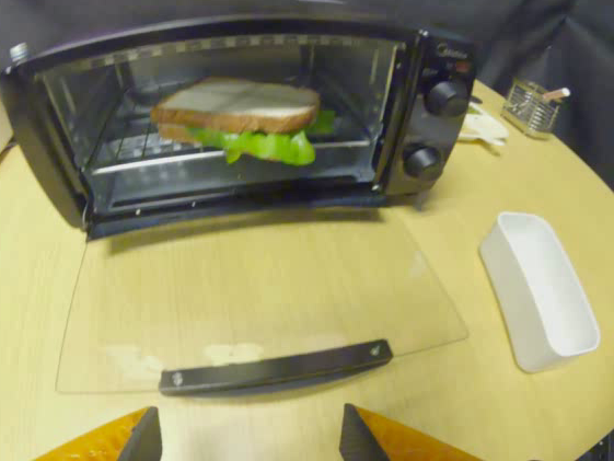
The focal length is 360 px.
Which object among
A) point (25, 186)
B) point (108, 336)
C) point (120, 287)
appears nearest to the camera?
point (108, 336)

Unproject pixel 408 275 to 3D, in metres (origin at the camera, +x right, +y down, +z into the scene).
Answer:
(0.087, 0.041, 0.295)

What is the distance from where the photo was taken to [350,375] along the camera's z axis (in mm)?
220

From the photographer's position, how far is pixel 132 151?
33.4cm

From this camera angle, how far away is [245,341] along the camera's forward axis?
0.233m

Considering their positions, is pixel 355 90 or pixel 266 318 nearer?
pixel 266 318

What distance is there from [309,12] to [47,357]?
336 mm

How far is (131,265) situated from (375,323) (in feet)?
0.678

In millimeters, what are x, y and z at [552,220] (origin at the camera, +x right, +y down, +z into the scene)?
(317, -27, 383)

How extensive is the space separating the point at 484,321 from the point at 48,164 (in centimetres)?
36.9

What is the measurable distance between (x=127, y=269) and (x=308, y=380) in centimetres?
18.1

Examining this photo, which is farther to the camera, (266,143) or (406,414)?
(266,143)

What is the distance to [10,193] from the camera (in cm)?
34.1

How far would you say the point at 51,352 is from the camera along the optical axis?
0.203 m

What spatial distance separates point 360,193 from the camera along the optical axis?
1.061 feet

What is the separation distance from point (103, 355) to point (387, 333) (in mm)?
208

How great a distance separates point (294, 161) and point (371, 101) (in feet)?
0.326

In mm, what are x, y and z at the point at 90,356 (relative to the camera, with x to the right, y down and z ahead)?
(-153, 100, 206)

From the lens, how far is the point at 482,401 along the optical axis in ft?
0.682

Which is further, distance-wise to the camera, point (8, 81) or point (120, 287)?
point (120, 287)

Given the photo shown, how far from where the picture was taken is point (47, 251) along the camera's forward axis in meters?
0.280

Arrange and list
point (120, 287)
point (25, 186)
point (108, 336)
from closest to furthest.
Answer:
1. point (108, 336)
2. point (120, 287)
3. point (25, 186)

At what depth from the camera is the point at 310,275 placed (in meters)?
0.285
